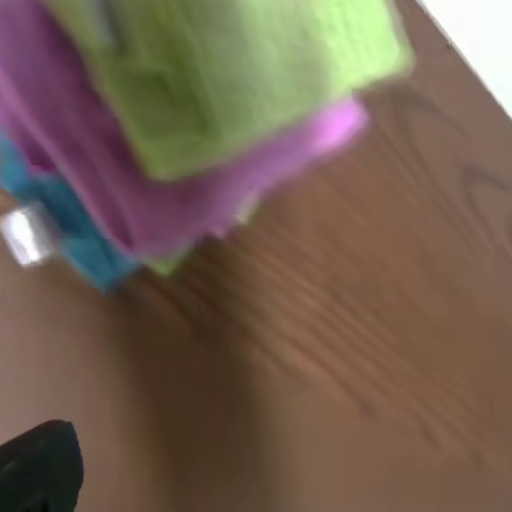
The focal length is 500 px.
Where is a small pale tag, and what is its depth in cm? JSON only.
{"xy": [25, 236], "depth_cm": 21.1}
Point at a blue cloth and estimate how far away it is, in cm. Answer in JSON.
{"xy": [80, 245], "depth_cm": 23.5}
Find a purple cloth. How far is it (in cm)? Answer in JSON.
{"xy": [40, 117], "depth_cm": 18.6}
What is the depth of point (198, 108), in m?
0.19
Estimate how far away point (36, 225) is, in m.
0.21
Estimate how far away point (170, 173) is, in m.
0.20
